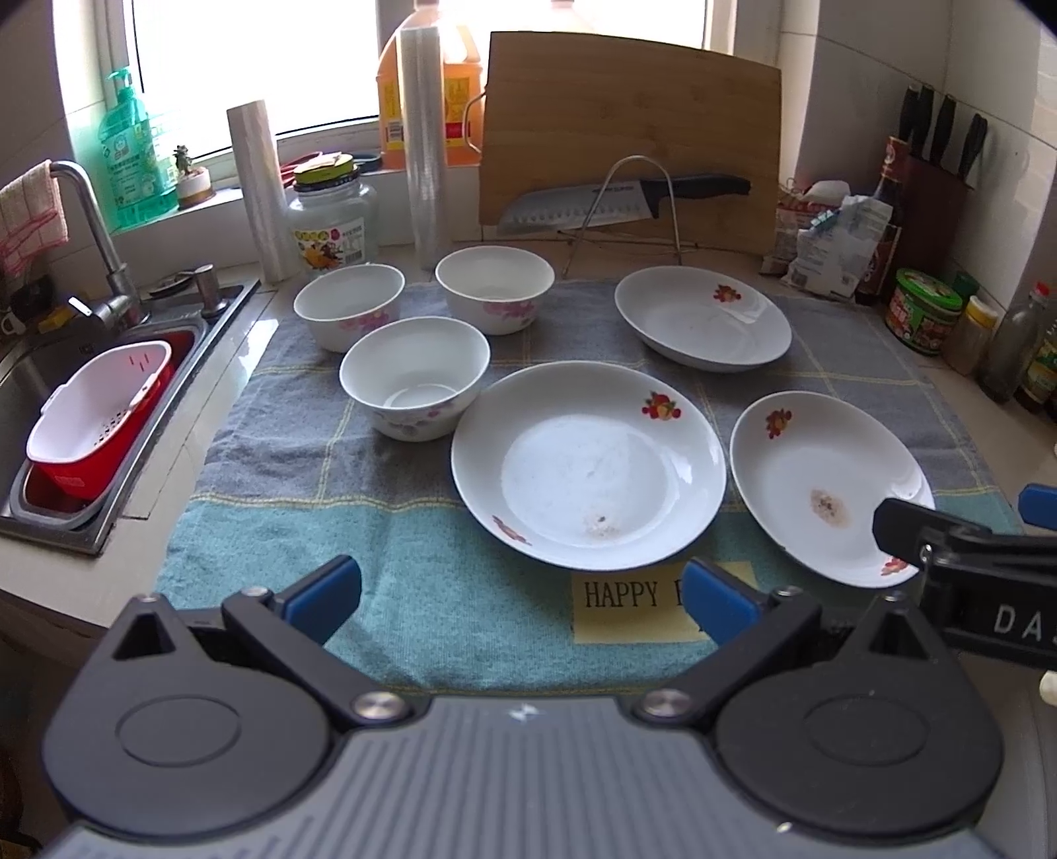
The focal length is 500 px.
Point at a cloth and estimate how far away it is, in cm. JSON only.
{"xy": [298, 484], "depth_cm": 34.9}
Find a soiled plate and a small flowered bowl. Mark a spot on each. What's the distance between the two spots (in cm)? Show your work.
Soiled plate: pixel (585, 463), depth: about 35.6 cm
Small flowered bowl: pixel (364, 287), depth: about 47.8 cm
Gap in the image plane: about 27.3 cm
Depth gap = 47.8 - 35.6 = 12.2 cm
Distance = sqrt(gap in the image plane^2 + depth gap^2) = sqrt(27.3^2 + 12.2^2) = 29.9 cm
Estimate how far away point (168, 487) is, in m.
0.348
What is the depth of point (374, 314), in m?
0.418
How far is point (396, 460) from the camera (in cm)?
36.1
